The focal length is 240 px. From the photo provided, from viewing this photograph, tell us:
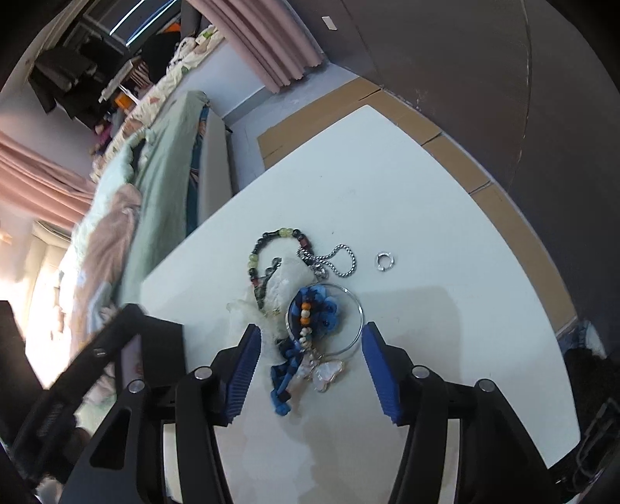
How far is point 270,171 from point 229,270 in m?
0.122

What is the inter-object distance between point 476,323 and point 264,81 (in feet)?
5.306

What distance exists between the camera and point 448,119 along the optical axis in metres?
0.566

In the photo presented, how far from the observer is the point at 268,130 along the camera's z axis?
1.163 m

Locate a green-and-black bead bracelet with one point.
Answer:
(271, 240)

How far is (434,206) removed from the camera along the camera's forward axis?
0.151 metres

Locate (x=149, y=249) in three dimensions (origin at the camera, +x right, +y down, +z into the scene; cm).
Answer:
(-33.7, -3.3, 41.8)

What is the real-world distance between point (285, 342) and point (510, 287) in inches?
6.09

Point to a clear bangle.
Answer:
[337,310]

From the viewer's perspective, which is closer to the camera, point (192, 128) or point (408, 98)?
point (408, 98)

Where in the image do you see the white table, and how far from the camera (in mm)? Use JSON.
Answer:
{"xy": [426, 217], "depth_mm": 152}

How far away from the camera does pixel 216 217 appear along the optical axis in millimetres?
281

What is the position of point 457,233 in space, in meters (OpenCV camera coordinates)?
(0.099, -0.021, 0.137)

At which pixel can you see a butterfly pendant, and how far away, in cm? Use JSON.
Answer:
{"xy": [326, 372], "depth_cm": 15.0}

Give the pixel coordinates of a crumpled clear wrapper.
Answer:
[282,283]

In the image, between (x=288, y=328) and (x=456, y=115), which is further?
(x=456, y=115)

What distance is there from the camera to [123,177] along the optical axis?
1.970 ft

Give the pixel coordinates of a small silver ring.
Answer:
(383, 262)

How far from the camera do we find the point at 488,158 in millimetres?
490

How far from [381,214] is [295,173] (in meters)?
0.110

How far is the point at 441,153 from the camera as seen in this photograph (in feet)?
2.056

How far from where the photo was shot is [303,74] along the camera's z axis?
128.2 cm

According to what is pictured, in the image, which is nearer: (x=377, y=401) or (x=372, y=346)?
(x=372, y=346)
